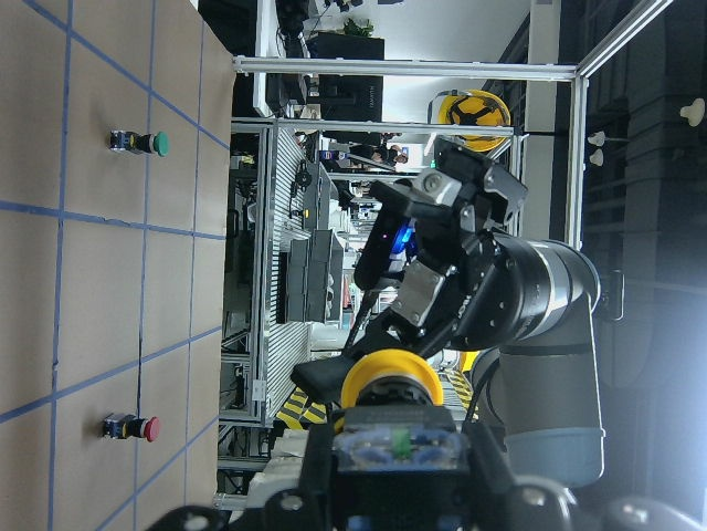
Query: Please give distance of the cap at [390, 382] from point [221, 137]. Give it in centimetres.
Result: About 125.3 cm
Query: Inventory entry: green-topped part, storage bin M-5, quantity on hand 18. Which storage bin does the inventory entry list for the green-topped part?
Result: The entry lists storage bin M-5.
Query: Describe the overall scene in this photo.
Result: The view is turned sideways and shows a robot arm in a workshop with metal framing and equipment. On the left is a brown surface marked with a grid of blue lines, with two small parts lying on it, one with a green top and one with a red top. A yellow helmet is visible near the top of the picture.
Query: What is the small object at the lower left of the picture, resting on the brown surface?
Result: It is a push button switch with a red top and a dark body.
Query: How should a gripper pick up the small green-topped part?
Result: Gently, by the sides of its body.
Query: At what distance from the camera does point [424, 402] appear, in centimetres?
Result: About 17.6 cm
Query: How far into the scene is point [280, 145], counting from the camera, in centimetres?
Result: About 208.7 cm
